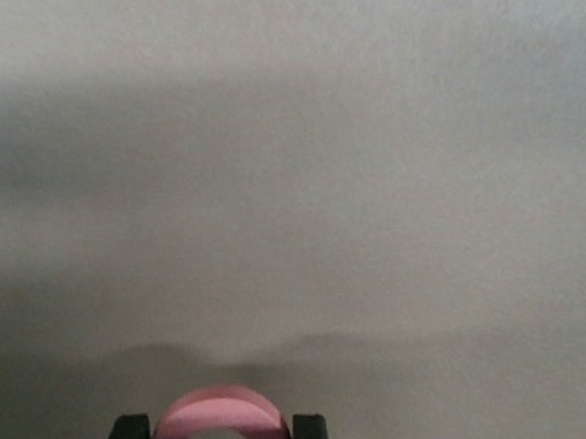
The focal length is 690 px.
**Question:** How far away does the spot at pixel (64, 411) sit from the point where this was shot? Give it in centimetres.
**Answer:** 19.6 centimetres

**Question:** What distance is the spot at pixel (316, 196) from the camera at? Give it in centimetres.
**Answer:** 17.9 centimetres

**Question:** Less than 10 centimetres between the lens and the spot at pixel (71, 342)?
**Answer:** No

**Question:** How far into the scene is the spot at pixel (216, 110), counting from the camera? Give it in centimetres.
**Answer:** 17.2 centimetres

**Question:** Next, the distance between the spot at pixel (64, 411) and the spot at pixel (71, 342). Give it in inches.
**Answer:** 0.9 inches

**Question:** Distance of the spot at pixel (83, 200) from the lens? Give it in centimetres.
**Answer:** 17.9 centimetres

